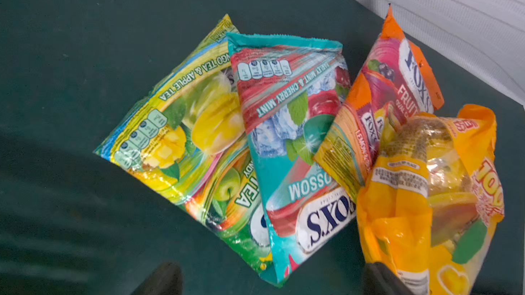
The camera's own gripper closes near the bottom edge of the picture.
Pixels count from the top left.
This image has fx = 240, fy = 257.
the orange bag near (402, 196) L/R of the gripper: right
the orange bag near (402, 196) depth along approach from the jaw tips: 7.4 cm
